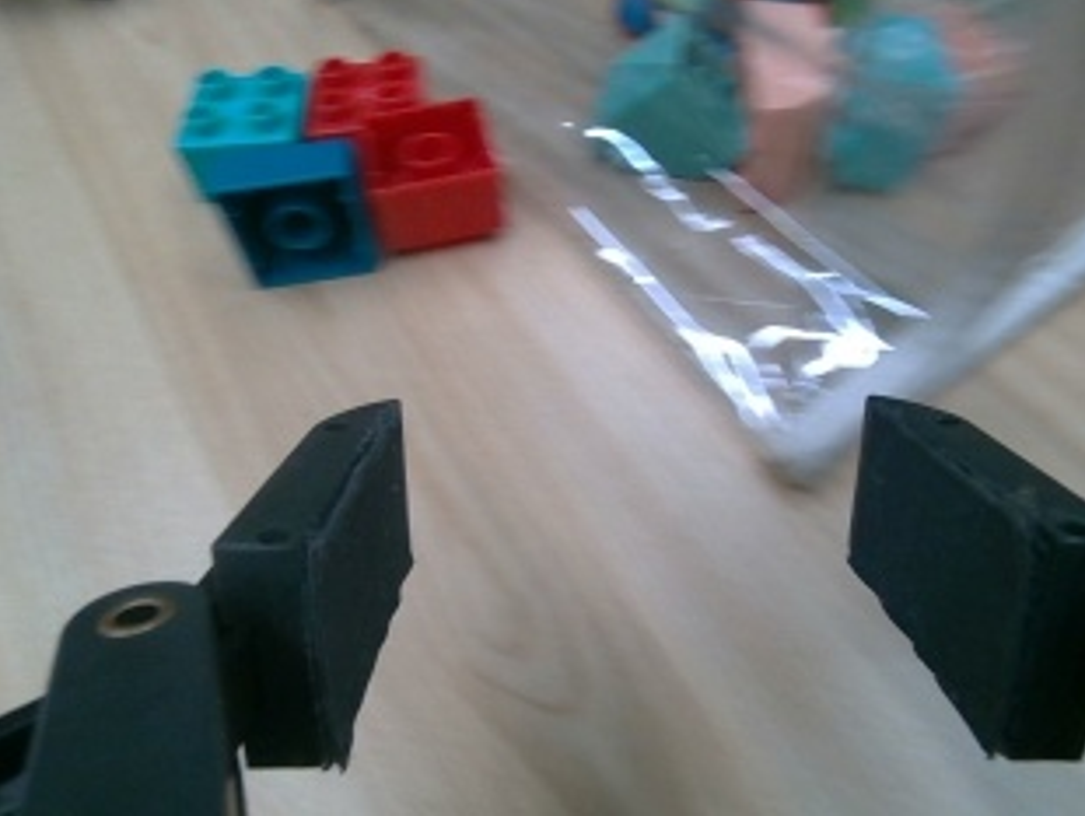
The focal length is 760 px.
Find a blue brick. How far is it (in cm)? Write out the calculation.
Position in the image: (285, 187)
Edges: (282, 145), (301, 280)
Size in pixels = √((301 - 282)² + (280 - 145)²) = 136 px
True size ≈ 3.3 cm
Distance = focal length × true size / size in pixels = 760 × 3.3 / 136 = 18.4 cm
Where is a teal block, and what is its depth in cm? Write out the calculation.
Position in the image: (243, 113)
Edges: (179, 150), (301, 75)
Size in pixels = √((301 - 179)² + (150 - 75)²) = 143 px
True size ≈ 3.9 cm
Distance = focal length × true size / size in pixels = 760 × 3.9 / 143 = 20.7 cm
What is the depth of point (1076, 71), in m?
0.10
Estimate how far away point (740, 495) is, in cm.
15.7
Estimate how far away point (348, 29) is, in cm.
26.0
